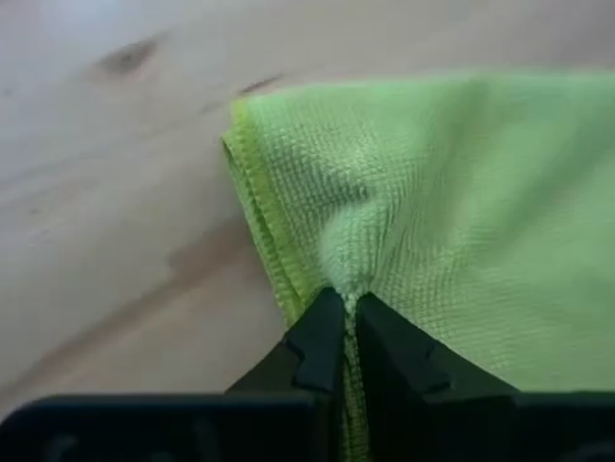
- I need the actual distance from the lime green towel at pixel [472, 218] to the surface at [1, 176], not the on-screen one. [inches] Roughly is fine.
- 5 inches
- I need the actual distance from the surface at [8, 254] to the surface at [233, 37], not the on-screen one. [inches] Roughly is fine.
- 4 inches
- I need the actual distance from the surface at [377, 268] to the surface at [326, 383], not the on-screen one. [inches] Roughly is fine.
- 2 inches
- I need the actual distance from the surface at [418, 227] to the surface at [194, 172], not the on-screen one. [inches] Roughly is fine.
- 3 inches
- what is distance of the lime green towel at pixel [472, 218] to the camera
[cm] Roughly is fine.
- 12 centimetres
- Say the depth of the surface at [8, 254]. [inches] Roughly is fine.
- 4 inches
